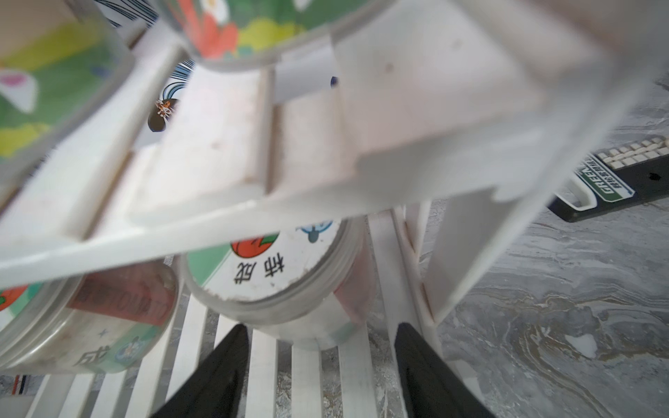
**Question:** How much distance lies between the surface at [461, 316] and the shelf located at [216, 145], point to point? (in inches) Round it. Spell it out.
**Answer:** twelve inches

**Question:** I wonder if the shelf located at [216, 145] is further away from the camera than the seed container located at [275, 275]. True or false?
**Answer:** false

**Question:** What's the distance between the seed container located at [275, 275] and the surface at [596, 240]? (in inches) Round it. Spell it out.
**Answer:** fourteen inches

